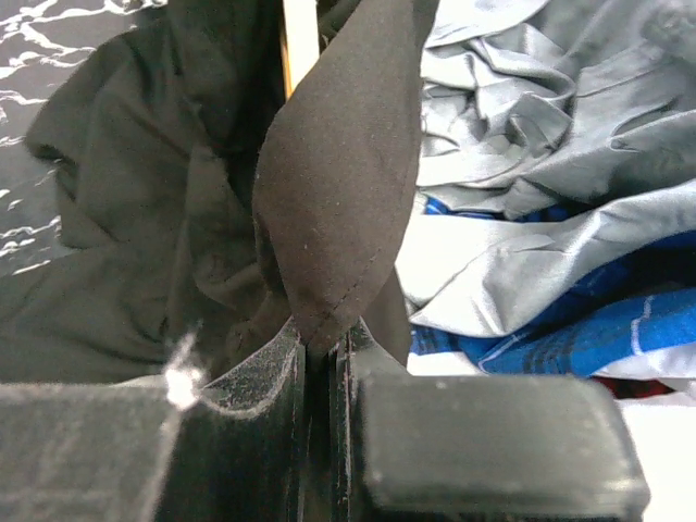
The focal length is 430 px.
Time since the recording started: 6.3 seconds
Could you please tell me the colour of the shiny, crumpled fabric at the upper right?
Silvery grey

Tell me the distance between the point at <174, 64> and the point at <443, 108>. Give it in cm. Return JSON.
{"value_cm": 27.2}

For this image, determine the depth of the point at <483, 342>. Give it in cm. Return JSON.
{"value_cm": 37.8}

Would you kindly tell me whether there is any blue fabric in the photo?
Yes, there is some blue fabric on the right side.

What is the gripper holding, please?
A piece of dark fabric

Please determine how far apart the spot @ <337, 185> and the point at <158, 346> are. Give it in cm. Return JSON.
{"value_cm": 29.2}

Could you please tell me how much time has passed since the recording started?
6.3 seconds have passed since the recording started.

